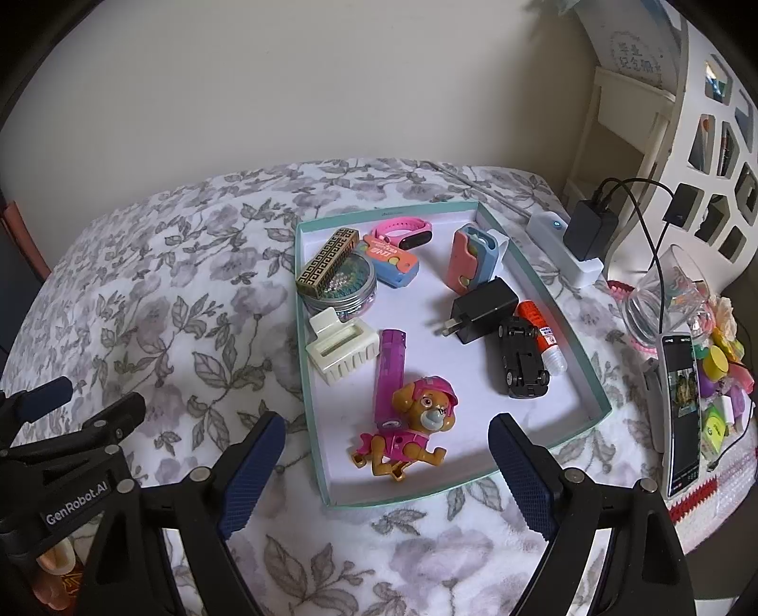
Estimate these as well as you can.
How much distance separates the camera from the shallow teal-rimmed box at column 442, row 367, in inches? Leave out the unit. 9.3
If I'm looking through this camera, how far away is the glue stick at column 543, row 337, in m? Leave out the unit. 0.228
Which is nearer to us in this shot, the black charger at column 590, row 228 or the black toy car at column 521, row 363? black toy car
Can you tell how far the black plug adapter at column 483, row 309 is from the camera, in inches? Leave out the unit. 8.7
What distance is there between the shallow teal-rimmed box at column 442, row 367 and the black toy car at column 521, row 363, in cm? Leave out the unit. 6.5
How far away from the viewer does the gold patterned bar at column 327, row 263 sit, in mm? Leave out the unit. 238
